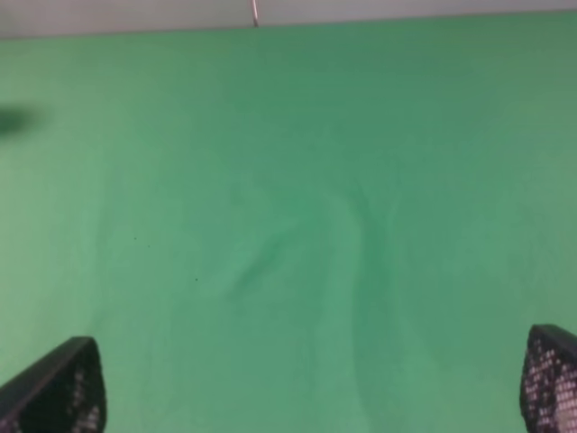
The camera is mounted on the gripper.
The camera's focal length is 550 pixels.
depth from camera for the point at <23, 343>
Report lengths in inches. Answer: From where the picture was taken, the point at <23, 343> is about 16 inches away.
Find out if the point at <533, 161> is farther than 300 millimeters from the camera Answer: yes
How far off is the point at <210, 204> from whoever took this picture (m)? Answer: In this image, the depth of the point at <210, 204> is roughly 0.48 meters.
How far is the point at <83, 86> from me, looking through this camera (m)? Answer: Seen from the camera, the point at <83, 86> lies at a depth of 0.60 meters.
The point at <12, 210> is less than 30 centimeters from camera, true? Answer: no
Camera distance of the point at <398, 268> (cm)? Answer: Looking through the camera, the point at <398, 268> is about 42 centimeters away.
